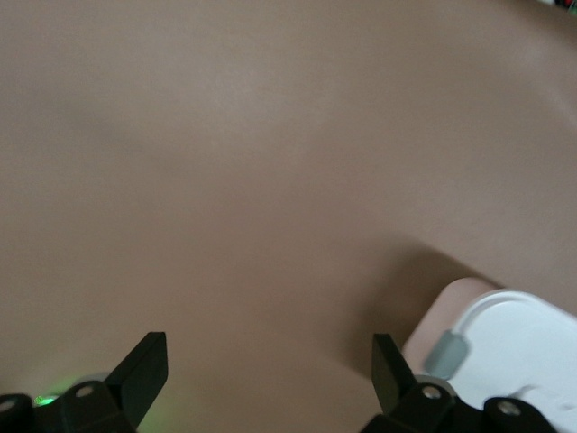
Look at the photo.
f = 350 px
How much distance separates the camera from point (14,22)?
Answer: approximately 22.5 in
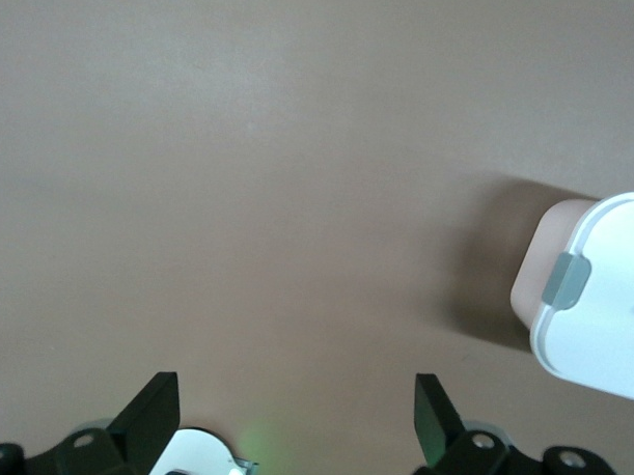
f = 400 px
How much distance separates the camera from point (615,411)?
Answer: approximately 25.9 in
